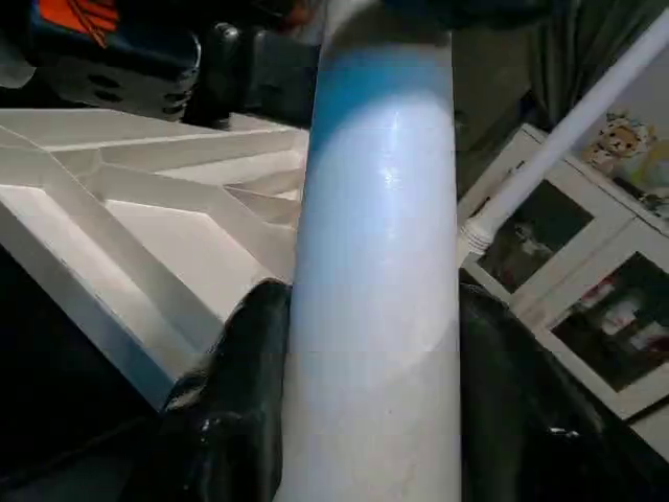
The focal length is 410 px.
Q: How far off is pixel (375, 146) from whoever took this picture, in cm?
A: 9.6cm
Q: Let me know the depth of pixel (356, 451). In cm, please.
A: 7.4cm
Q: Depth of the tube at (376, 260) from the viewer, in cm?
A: 8.6cm
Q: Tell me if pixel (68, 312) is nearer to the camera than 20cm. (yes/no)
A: No
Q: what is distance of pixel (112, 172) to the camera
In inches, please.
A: 13.5in
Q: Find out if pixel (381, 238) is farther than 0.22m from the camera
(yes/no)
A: No
